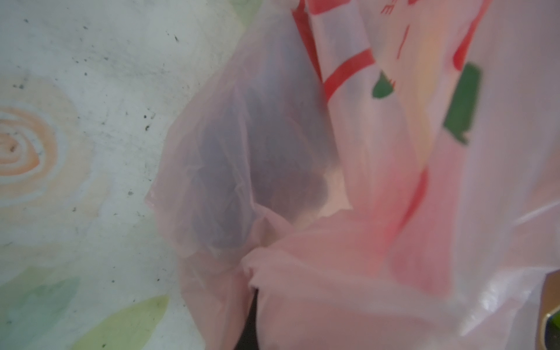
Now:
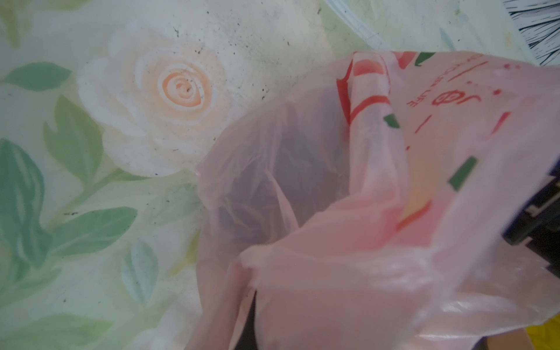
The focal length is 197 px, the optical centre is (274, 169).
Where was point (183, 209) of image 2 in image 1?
[40, 325]
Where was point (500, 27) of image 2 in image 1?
out of view
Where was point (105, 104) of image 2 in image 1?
out of view
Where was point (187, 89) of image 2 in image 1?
[11, 148]
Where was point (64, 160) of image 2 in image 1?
out of view
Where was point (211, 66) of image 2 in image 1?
[48, 103]
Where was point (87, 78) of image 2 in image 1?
out of view
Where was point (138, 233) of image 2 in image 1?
out of view
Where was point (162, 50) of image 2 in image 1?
out of view
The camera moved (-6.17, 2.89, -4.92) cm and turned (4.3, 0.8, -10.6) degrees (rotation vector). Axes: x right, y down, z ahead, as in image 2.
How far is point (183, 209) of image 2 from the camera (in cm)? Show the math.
Match in image 1: (40, 325)
Lens distortion: small, but non-square pixels can throw off triangulation
Depth by eye ≈ 13.6 cm
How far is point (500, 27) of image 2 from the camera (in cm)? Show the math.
Match in image 1: out of view, so can't triangulate
Depth by eye ≈ 33.8 cm
